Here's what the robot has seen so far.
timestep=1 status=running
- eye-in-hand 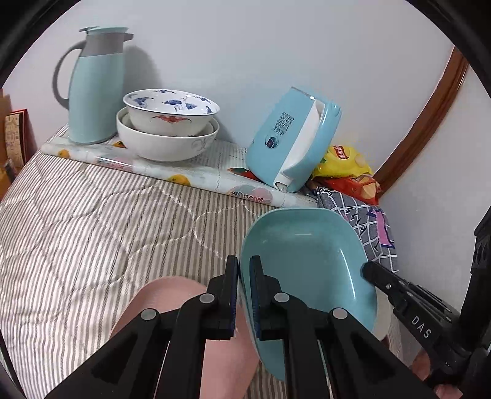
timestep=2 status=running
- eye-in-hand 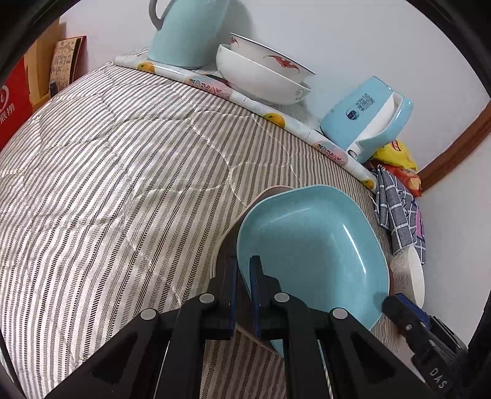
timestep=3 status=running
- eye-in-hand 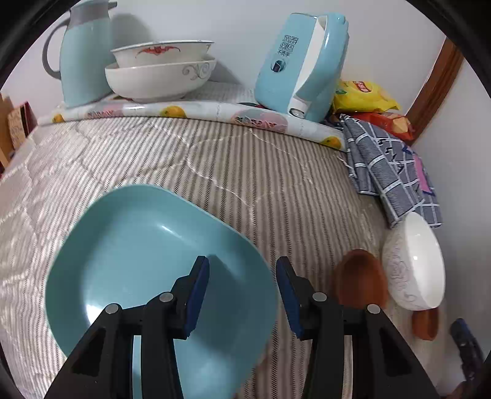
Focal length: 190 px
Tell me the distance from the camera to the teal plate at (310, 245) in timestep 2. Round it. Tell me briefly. I'd say 17 centimeters.
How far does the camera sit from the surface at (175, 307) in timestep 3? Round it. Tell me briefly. 7 centimeters, roughly.
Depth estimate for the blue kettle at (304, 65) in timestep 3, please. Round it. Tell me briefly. Maybe 20 centimeters.
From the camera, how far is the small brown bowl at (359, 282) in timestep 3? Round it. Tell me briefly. 15 centimeters, roughly.
